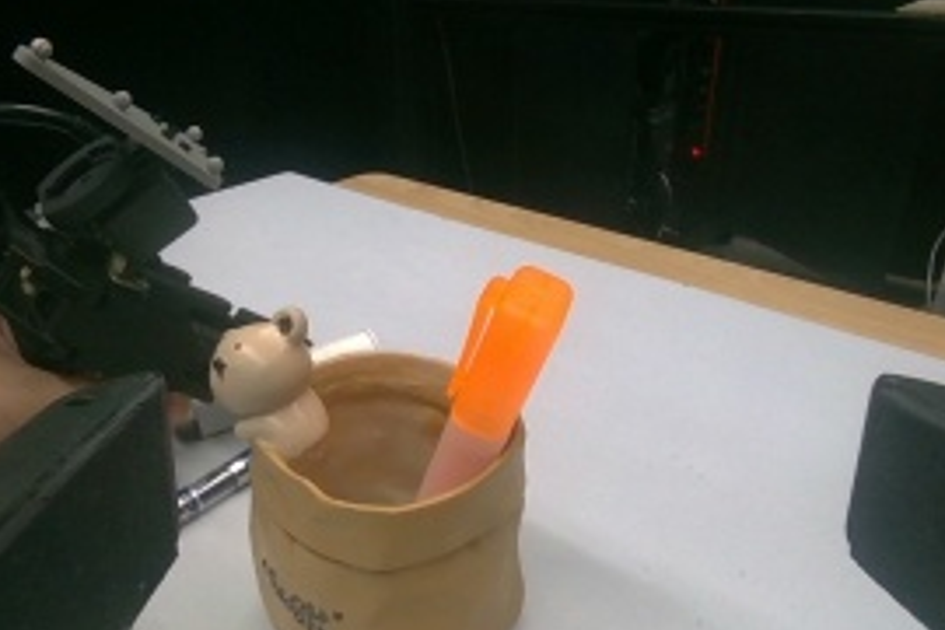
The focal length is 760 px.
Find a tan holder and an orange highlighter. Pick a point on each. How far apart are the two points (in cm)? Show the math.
Tan holder: pixel (386, 558), depth ≈ 18.0 cm
Orange highlighter: pixel (491, 372), depth ≈ 17.7 cm
Offset in the image plane ≈ 5.0 cm
Depth offset = 18.0 - 17.7 = 0.3 cm
Straight-line distance = sqrt(offset in the image plane^2 + depth offset^2) = sqrt(5.0^2 + 0.3^2) = 5.0 cm
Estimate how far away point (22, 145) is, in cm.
101.7
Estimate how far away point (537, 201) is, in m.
1.55
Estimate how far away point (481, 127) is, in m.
1.52
